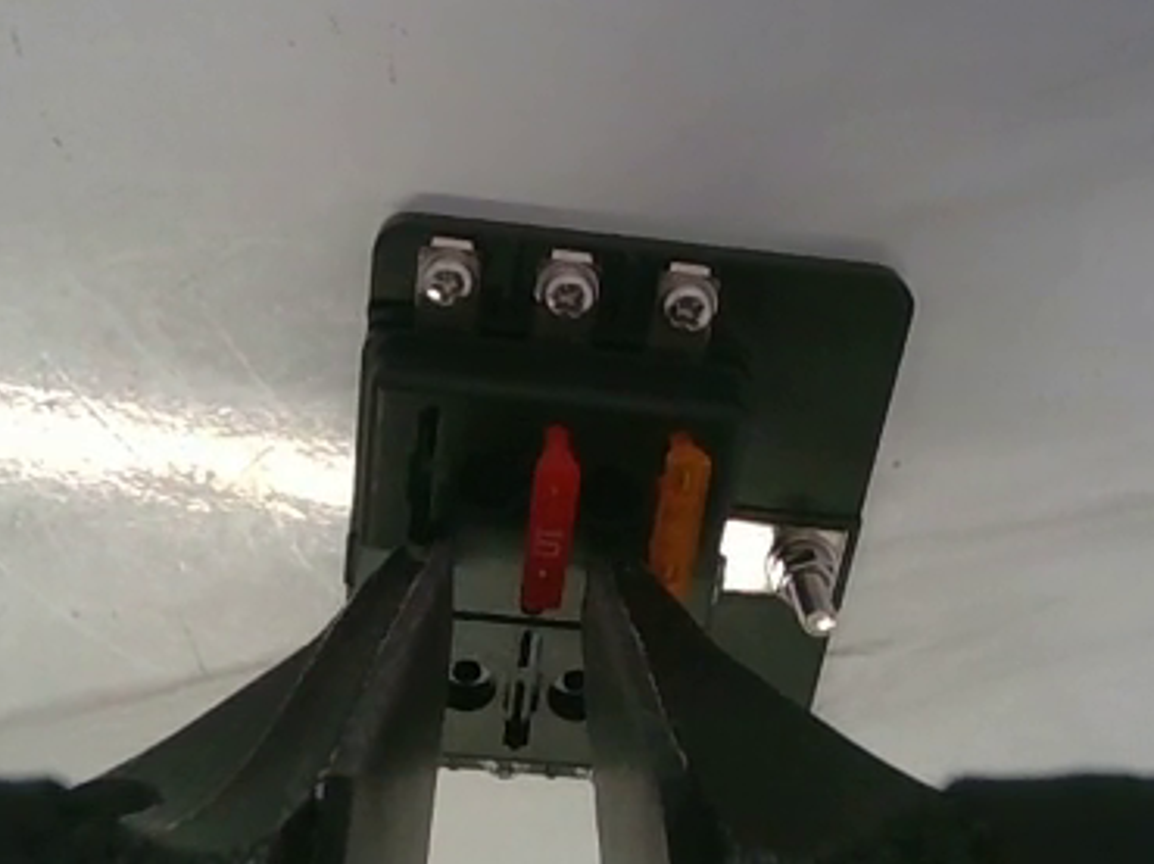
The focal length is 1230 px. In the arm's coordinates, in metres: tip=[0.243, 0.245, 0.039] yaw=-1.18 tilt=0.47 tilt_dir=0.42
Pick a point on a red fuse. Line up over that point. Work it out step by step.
Red fuse: pixel (553, 485)
Going straight down, the gripper lands at: (495, 546)
Error right in the picture ≈ 0.007 m
Error up in the picture ≈ 0.010 m
Picture right, in the arm's axes = (cos(yaw), sin(yaw)) = (cos(-1.18), sin(-1.18)) = (0.381, -0.925)
Picture up, in the arm's axes = (-sin(yaw), cos(yaw)) = (0.925, 0.381)
Move = error right × picture right + error up × picture up = 0.007 × (0.381, -0.925) + 0.010 × (0.925, 0.381) = (0.012, -0.003) m
New position = tip + move = (0.243, 0.245) + (0.012, -0.003) = (0.255, 0.242) m
Length of the move = √(0.012² + (-0.003)²) = 0.012 m
Lined up before the move (within 0.02 m)? 0.012 < 0.02, so yes
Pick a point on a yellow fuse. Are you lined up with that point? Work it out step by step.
Yellow fuse: pixel (687, 469)
Going straight down, the gripper lands at: (495, 546)
Error right in the picture ≈ 0.023 m
Error up in the picture ≈ 0.012 m
Picture right, in the arm's axes = (cos(yaw), sin(yaw)) = (cos(-1.18), sin(-1.18)) = (0.381, -0.925)
Picture up, in the arm's axes = (-sin(yaw), cos(yaw)) = (0.925, 0.381)
Move = error right × picture right + error up × picture up = 0.023 × (0.381, -0.925) + 0.012 × (0.925, 0.381) = (0.020, -0.017) m
New position = tip + move = (0.243, 0.245) + (0.020, -0.017) = (0.263, 0.228) m
Length of the move = √(0.020² + (-0.017)²) = 0.026 m
Lined up (within 0.02 m)? 0.026 ≥ 0.02, so no
